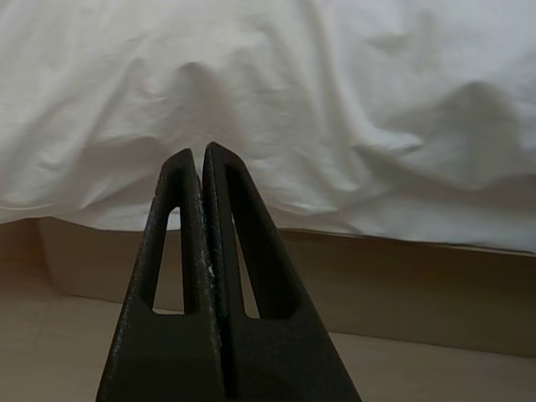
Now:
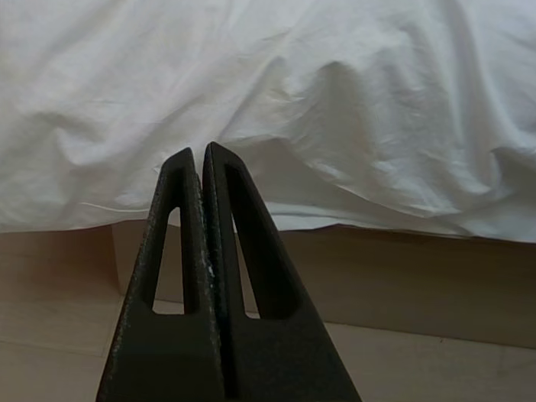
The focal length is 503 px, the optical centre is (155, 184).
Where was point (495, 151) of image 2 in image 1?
[354, 149]
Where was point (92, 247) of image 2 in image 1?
[35, 247]
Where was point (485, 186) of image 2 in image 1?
[353, 184]
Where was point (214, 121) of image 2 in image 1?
[87, 120]
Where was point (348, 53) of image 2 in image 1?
[205, 53]
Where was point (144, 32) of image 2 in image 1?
[24, 34]
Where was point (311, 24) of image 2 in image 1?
[173, 25]
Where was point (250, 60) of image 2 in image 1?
[117, 61]
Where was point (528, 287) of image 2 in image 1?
[441, 286]
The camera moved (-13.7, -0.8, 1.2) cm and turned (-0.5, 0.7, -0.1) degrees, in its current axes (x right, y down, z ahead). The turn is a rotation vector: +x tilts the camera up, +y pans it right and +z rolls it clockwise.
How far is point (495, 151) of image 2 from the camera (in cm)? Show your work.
Match in image 1: (354, 149)
Lens distortion: small
Corrected for the turn = (354, 149) rotated by (0.5, -0.7, 0.1) degrees = (347, 145)
Parallax in x = 347 - 495 = -148 px
Pixels from centre = 347 - 155 = 192 px
Depth = (focal length * move right - pixels from centre * move ahead) / parallax = (503 * (-13.7) - 192 * 1.2) / (-148) = (-6891.1 - 230.4) / (-148) = -7121.5 / (-148) = 48.1 cm
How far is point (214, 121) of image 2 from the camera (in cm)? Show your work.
Match in image 1: (87, 120)
Lens distortion: small
Corrected for the turn = (87, 120) rotated by (0.5, -0.7, 0.1) degrees = (81, 115)
Parallax in x = 81 - 214 = -133 px
Pixels from centre = 81 - 155 = -74 px
Depth = (focal length * move right - pixels from centre * move ahead) / parallax = (503 * (-13.7) - (-74) * 1.2) / (-133) = (-6891.1 - (-88.8)) / (-133) = -6802.3 / (-133) = 51.1 cm
